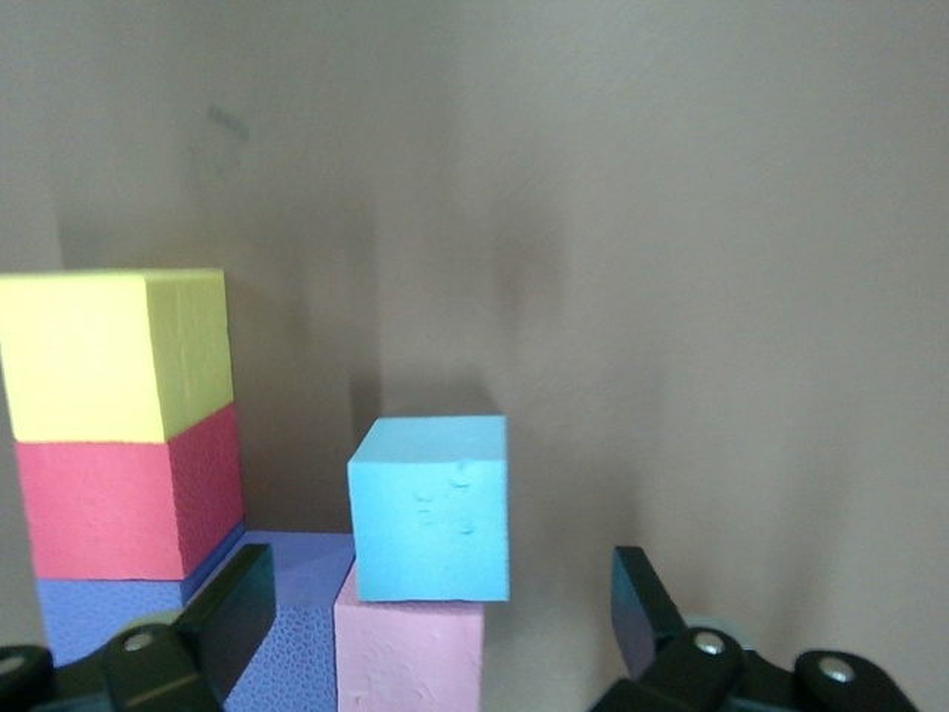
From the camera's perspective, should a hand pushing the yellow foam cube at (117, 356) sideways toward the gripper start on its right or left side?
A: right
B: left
B
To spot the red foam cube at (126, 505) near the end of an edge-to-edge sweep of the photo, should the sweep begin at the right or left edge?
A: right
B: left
A
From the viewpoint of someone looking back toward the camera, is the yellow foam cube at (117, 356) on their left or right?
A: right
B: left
A
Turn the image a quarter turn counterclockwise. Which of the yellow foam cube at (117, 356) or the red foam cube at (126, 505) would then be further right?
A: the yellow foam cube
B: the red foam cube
B
